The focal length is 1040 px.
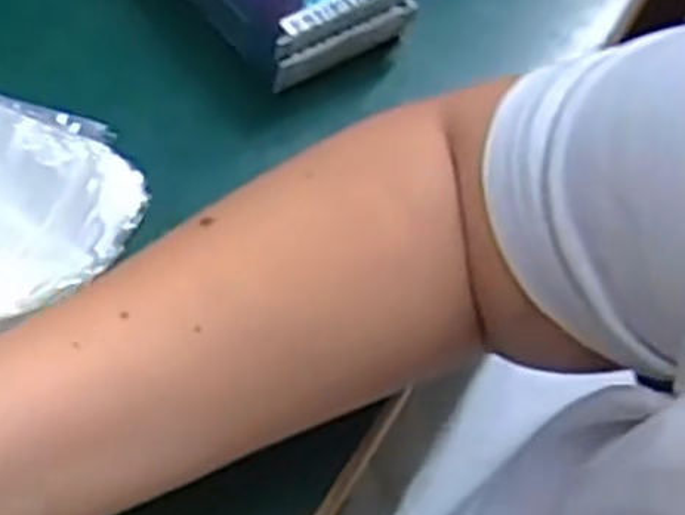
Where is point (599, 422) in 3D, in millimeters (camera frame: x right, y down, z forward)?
(71, 47, 315)

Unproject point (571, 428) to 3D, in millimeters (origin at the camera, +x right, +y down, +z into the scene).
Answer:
(66, 51, 329)

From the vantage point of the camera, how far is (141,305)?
0.28m

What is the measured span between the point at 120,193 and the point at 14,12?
0.15 metres

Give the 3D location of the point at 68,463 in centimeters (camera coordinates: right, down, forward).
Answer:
(-7.1, 5.4, 26.4)

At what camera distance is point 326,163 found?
323 mm

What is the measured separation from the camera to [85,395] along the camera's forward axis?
265 millimetres

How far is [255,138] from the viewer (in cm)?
48.7

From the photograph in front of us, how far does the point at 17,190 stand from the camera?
16.43 inches

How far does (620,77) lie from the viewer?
0.30 meters

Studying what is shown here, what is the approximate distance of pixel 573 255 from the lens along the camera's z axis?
28.5cm

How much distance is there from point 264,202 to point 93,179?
0.423 ft

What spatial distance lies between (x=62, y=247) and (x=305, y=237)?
0.15 meters

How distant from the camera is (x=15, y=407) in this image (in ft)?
0.84

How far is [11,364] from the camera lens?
26.4cm
